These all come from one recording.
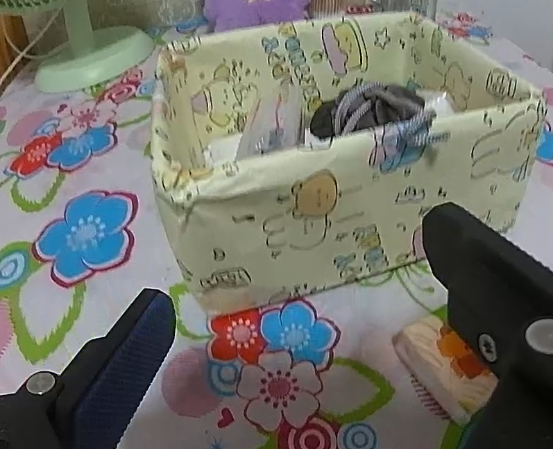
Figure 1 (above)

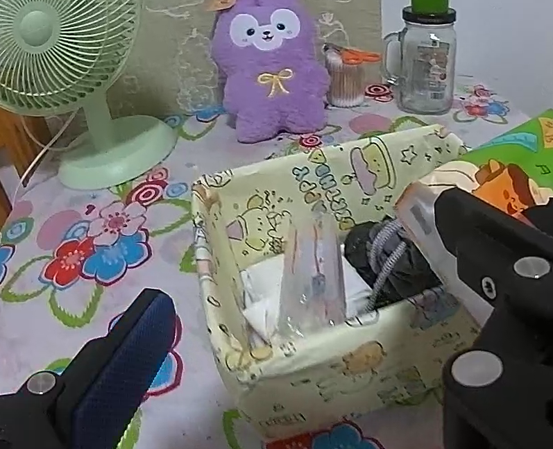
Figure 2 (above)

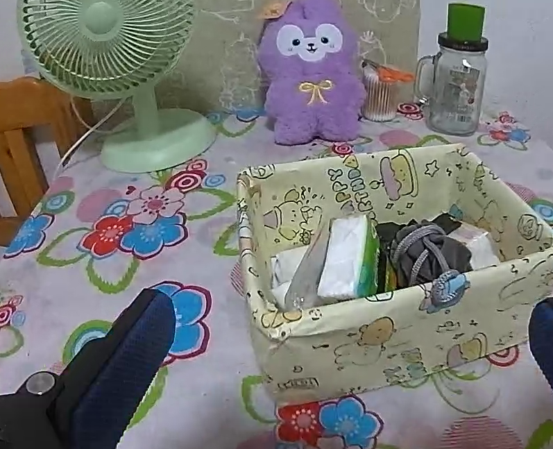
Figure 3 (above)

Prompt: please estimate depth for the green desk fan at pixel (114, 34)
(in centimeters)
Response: 39.9

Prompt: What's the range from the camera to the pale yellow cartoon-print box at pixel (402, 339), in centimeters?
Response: 23.1

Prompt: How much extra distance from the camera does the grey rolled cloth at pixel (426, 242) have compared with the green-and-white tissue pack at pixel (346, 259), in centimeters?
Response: 4.3

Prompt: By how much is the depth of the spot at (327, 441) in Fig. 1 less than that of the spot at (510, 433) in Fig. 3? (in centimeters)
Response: 5.1

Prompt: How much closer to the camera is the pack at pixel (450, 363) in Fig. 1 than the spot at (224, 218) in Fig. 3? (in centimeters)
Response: 28.0

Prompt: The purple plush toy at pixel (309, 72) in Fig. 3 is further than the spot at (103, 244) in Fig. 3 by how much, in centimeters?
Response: 10.9

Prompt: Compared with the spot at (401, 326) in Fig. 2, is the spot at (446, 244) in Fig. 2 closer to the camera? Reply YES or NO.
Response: YES

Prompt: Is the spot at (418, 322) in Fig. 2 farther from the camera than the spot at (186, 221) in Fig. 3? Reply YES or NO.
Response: NO

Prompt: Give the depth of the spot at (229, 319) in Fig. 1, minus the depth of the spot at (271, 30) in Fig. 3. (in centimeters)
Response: -33.0

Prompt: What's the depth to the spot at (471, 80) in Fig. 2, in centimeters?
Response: 62.2

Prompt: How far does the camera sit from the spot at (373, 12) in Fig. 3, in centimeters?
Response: 59.8

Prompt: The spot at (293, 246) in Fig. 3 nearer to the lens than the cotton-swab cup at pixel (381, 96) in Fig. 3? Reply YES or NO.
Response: YES

